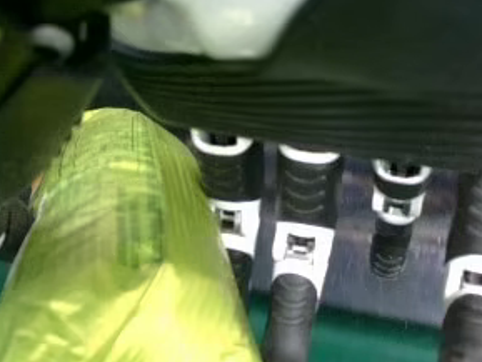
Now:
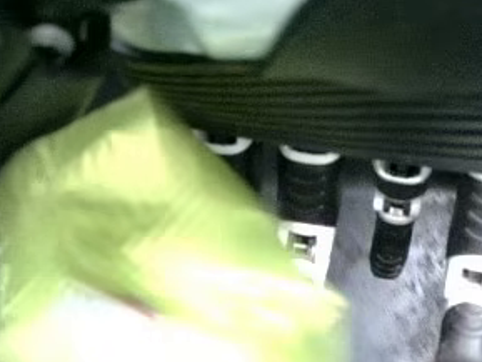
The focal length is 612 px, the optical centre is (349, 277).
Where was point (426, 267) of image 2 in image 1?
hidden
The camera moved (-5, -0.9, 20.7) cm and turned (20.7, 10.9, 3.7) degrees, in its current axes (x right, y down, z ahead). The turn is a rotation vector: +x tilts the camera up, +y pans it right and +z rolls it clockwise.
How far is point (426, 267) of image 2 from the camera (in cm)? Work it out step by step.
In image 1: hidden, so can't triangulate
Depth by eye ≈ 36.2 cm
